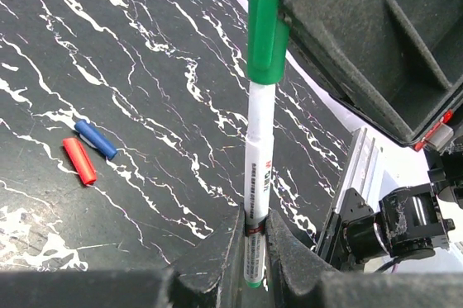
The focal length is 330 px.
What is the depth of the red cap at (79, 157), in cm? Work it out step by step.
True size: about 4.4 cm
Edges: (69, 138), (92, 182)
Apparent size = sqrt((92 - 69)^2 + (182 - 138)^2) = 50 px
Depth = focal length * true size / apparent size = 330 * 4.4 / 50 = 29.0 cm
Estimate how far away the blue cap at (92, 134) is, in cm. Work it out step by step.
True size: about 4.2 cm
Edges: (78, 122), (114, 154)
Apparent size = sqrt((114 - 78)^2 + (154 - 122)^2) = 48 px
Depth = focal length * true size / apparent size = 330 * 4.2 / 48 = 28.9 cm
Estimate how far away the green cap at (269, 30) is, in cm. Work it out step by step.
True size: about 1.1 cm
Edges: (248, 30), (289, 30)
Apparent size = 289 - 248 = 41 px
Depth = focal length * true size / apparent size = 330 * 1.1 / 41 = 8.9 cm
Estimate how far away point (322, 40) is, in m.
0.085
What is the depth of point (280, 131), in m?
0.497
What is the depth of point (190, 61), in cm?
42.8
